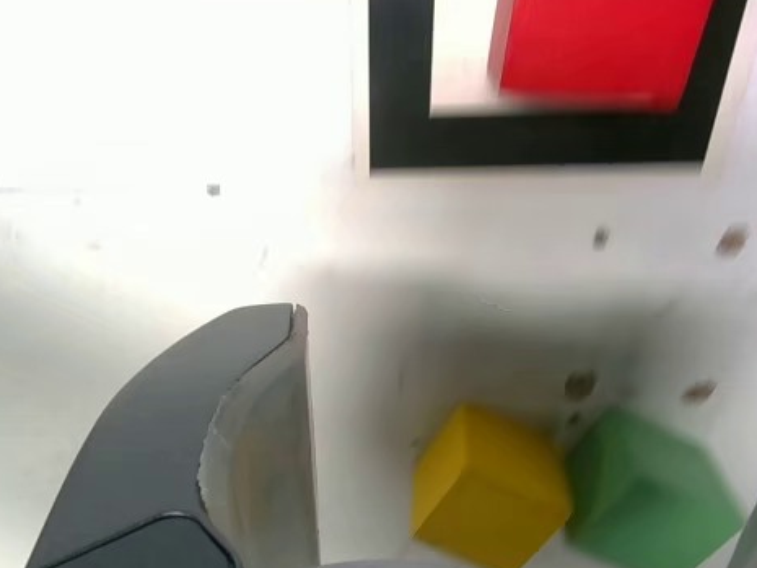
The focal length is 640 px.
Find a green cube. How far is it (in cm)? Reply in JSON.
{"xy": [656, 508], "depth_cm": 20.4}
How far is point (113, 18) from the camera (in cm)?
19.1
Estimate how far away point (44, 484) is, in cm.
30.5
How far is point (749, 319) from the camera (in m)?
0.206
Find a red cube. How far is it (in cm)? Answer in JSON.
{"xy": [599, 43], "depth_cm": 13.8}
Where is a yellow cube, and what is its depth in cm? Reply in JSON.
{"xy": [490, 484], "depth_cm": 21.0}
